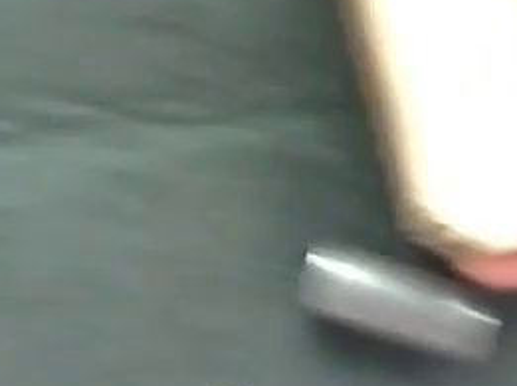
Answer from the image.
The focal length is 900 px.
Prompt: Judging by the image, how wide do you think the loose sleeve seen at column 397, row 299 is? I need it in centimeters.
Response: 1.7 cm

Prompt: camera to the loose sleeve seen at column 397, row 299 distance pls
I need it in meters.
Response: 0.189 m

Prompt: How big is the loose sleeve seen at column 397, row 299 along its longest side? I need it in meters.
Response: 0.045 m

